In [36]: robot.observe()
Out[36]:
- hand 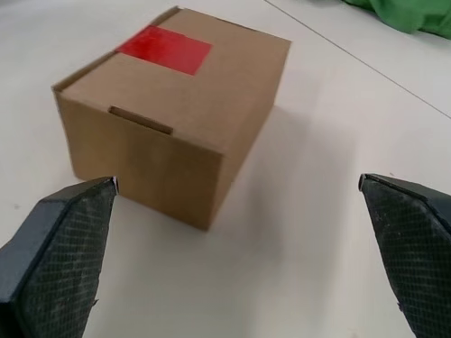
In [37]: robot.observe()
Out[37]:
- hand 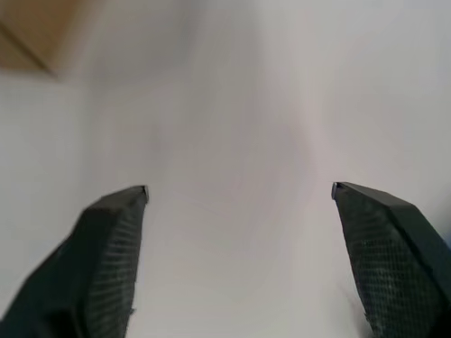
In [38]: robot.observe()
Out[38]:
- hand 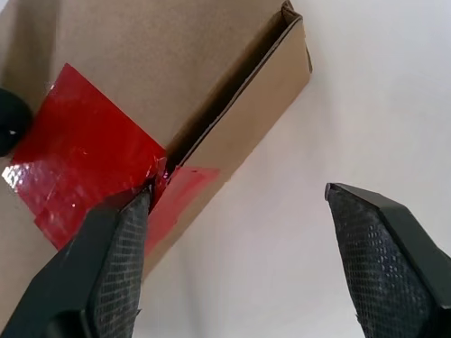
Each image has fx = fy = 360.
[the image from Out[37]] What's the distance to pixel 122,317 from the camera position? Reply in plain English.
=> It's about 76 mm away.
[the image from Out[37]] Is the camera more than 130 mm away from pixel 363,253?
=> no
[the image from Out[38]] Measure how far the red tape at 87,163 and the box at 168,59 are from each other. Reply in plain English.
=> 42 mm or so.
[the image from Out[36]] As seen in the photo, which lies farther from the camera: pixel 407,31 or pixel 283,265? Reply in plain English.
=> It would be pixel 407,31.
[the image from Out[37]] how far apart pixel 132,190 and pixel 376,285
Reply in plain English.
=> Around 66 mm.
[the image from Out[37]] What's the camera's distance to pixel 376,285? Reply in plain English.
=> The depth is 77 mm.
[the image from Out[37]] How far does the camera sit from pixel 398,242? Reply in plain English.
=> Somewhere near 68 mm.
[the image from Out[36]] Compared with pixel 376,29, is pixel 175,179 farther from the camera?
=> no
